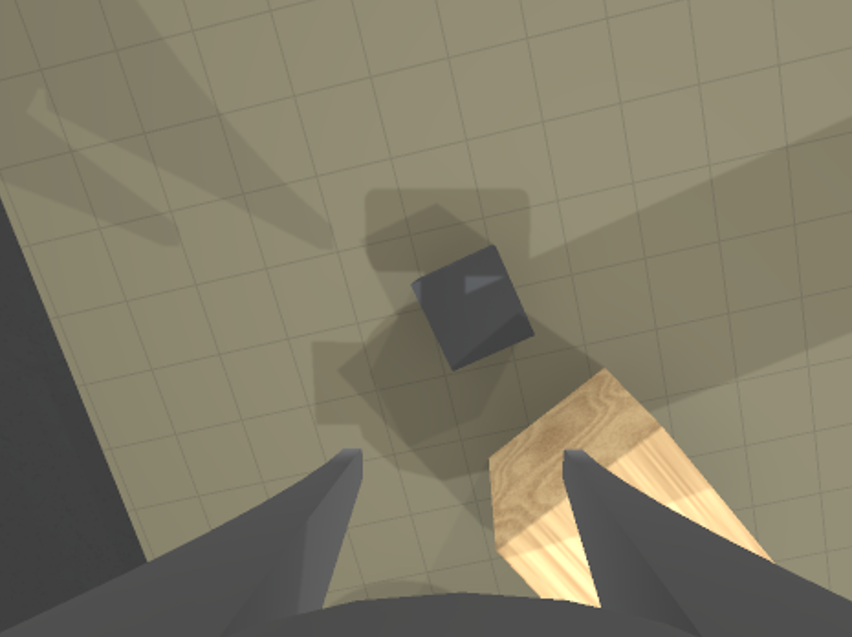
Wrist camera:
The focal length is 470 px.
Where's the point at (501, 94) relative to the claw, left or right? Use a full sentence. To grasp the point at (501, 94), the jaws have to slide right.
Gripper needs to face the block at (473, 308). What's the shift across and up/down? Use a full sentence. You point straight at the block at (473, 308) after moving 0.3cm right and 2.9cm up.
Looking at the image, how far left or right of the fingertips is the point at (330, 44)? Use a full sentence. To be in line with the point at (330, 44), the fingertips should slide 4.5cm left.
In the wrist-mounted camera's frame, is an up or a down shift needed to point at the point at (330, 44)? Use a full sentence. Going by the hand-eye camera, the hand must shift toward the point at (330, 44) up.
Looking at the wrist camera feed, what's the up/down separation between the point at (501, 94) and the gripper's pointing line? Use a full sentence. In the gripper's frame, the point at (501, 94) sits relative to its pointing line, up or down, at 10.1cm up.
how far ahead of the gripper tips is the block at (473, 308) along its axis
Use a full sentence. Only counting the approach direction, the block at (473, 308) is forward of the fingertip plane by 5.2cm.
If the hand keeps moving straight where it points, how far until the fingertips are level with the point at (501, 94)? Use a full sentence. Along where the gripper points, the separation between its tips and the point at (501, 94) is 7.1cm.
